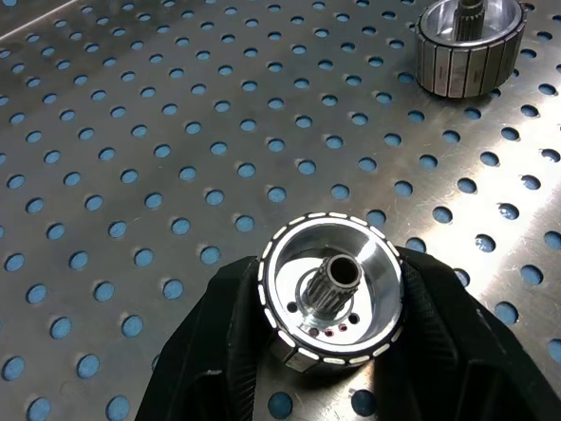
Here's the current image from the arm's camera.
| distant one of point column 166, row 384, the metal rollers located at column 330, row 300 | the metal rollers located at column 330, row 300 |
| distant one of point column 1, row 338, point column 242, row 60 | point column 242, row 60 |
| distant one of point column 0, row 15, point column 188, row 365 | point column 0, row 15 |
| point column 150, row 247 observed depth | 119mm |
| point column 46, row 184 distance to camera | 135mm |
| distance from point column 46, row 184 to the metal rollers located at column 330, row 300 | 110mm |
